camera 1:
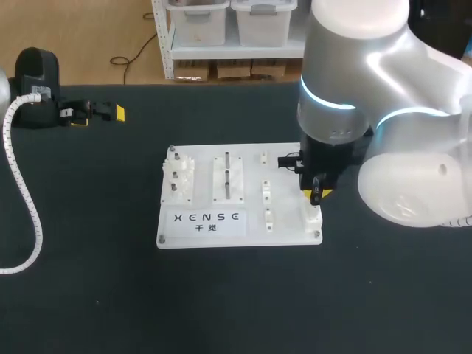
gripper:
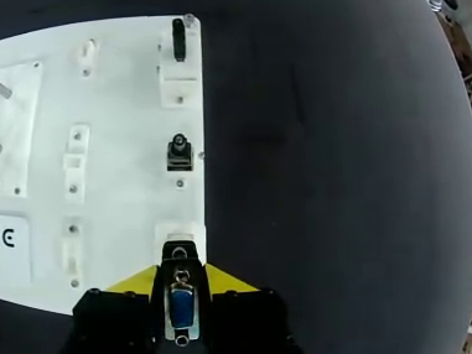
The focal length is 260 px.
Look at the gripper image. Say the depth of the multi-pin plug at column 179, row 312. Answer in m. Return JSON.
{"estimate_m": 0.094}
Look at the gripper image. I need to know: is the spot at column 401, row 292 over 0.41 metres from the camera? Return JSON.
{"estimate": false}
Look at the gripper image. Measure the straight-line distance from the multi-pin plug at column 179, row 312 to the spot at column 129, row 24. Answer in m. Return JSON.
{"estimate_m": 0.224}
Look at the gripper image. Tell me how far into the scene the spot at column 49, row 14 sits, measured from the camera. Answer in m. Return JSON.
{"estimate_m": 0.181}
